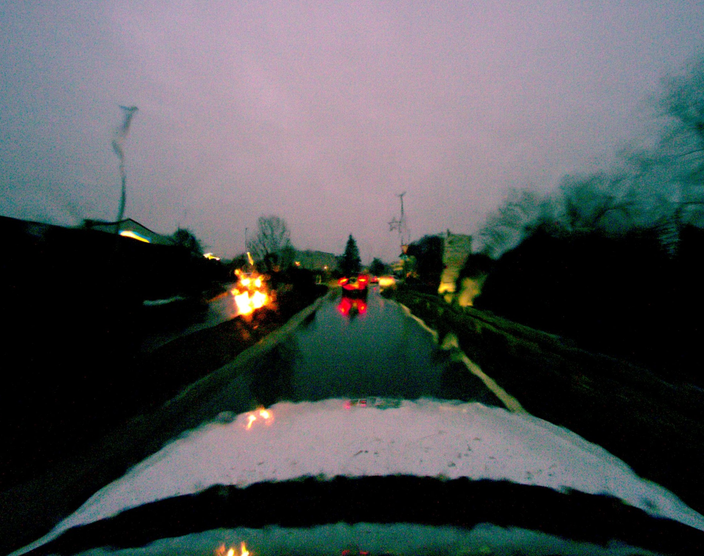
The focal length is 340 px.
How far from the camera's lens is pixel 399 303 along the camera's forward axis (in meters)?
16.4

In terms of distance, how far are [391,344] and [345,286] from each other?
658 cm

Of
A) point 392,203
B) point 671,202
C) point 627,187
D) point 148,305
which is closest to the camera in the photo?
point 148,305

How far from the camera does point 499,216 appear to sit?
14563 mm

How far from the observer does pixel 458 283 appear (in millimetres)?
12659

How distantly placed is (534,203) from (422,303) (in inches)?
257

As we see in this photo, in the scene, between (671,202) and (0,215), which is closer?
(671,202)

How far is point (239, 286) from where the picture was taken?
28346mm

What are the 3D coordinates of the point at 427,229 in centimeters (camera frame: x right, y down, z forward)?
(609, -393, 2706)

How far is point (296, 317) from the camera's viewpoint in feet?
35.5

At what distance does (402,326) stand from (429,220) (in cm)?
893

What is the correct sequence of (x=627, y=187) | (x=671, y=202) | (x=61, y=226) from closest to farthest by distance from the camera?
(x=627, y=187) → (x=671, y=202) → (x=61, y=226)

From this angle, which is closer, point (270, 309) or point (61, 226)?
point (270, 309)

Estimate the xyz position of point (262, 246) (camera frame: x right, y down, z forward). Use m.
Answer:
(-3.22, -1.12, 12.15)

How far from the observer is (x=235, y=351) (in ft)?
20.6

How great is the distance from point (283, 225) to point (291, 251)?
3.17 ft

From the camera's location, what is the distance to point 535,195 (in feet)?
45.9

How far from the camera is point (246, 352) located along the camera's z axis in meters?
6.23

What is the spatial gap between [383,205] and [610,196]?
1901 centimetres

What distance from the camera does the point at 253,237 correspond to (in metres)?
11.9

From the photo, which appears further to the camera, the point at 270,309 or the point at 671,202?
the point at 270,309

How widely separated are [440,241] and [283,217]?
19.3 ft

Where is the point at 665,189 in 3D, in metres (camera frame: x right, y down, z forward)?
(7.52, -2.09, 7.62)
